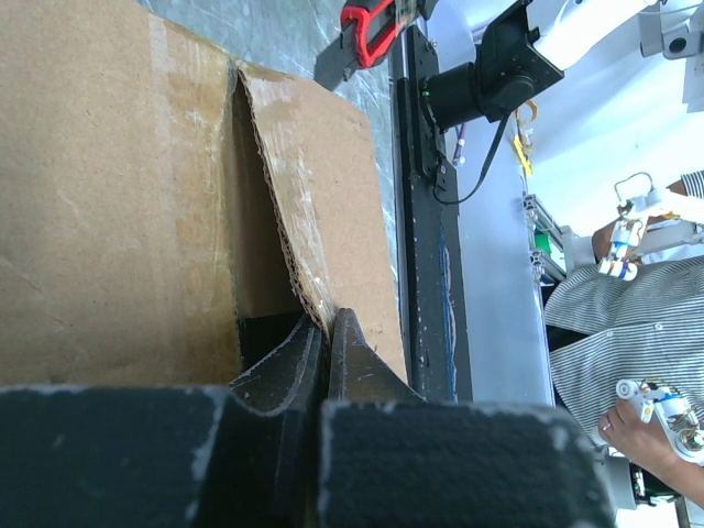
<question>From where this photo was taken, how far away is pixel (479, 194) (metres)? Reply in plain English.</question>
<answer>The photo places pixel (479, 194) at a depth of 0.646 metres.</answer>
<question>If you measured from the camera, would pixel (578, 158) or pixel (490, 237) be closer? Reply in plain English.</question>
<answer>Looking at pixel (578, 158) and pixel (490, 237), what sits nearer the lens is pixel (490, 237).</answer>
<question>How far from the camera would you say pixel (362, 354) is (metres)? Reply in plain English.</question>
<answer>The z-distance from the camera to pixel (362, 354) is 0.100 metres.</answer>
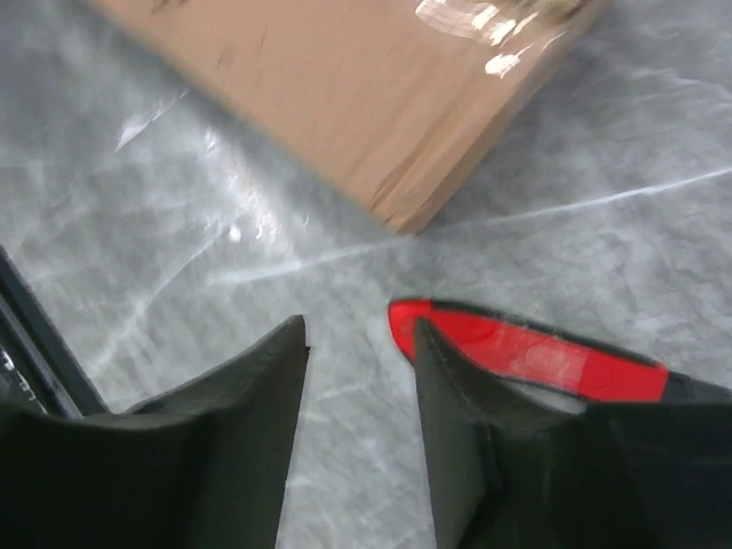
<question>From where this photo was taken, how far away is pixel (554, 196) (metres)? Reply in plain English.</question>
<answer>The photo places pixel (554, 196) at a depth of 0.234 metres.</answer>
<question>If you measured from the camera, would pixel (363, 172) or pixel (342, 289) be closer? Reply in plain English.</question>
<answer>Looking at pixel (363, 172) and pixel (342, 289), what sits nearer the lens is pixel (363, 172).</answer>
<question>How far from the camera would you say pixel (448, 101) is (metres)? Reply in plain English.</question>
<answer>The z-distance from the camera to pixel (448, 101) is 0.138 metres.</answer>
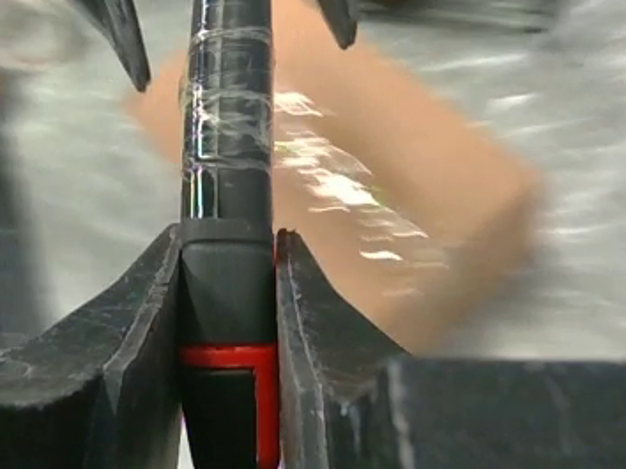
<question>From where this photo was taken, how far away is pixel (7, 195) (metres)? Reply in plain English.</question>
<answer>The photo places pixel (7, 195) at a depth of 0.663 metres.</answer>
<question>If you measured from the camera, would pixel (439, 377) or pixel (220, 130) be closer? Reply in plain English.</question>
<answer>Looking at pixel (439, 377) and pixel (220, 130), what sits nearer the lens is pixel (439, 377).</answer>
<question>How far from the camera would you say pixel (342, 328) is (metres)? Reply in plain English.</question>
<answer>The z-distance from the camera to pixel (342, 328) is 0.097 metres.</answer>
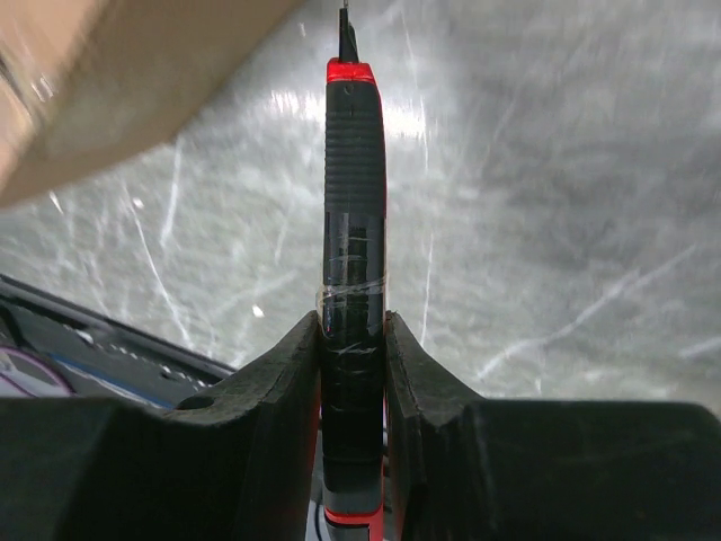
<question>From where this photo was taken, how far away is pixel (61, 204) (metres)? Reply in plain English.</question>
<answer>The photo places pixel (61, 204) at a depth of 0.327 metres.</answer>
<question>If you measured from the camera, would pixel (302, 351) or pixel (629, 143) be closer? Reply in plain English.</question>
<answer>Looking at pixel (302, 351) and pixel (629, 143), what sits nearer the lens is pixel (302, 351).</answer>
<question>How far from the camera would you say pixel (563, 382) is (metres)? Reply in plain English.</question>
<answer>The z-distance from the camera to pixel (563, 382) is 0.239 metres.</answer>
